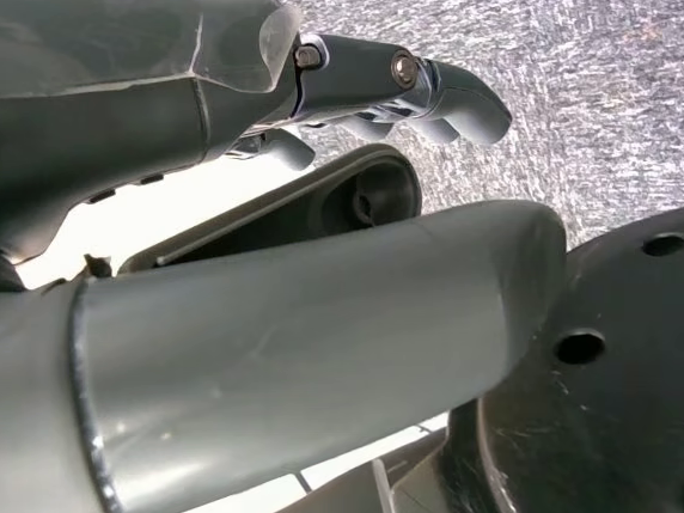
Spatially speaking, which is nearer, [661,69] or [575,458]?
[575,458]

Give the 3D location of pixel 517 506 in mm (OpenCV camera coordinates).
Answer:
(28, 40, 80)

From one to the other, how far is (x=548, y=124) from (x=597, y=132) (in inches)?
3.03

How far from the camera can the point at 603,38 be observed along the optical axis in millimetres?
655

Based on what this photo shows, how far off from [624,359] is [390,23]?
2.983 feet

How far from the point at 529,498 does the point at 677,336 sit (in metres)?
0.039

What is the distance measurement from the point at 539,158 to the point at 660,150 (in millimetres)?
186

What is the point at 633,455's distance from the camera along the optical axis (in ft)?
0.244

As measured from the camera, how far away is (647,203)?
0.738m

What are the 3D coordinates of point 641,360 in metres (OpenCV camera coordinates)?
(0.052, 0.018, 0.087)

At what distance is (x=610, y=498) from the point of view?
0.234 ft

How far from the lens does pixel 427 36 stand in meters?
0.856

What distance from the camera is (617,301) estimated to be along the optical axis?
0.101 m

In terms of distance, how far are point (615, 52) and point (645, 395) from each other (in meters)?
0.709

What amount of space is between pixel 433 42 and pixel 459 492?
0.867m

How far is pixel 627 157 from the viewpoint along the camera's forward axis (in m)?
0.722

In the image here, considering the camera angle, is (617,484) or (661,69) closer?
(617,484)

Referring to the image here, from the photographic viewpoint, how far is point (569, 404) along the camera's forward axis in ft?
0.283

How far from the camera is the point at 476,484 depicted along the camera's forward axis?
3.54 inches

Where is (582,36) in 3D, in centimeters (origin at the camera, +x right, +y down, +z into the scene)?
(31.9, -29.1, 67.3)
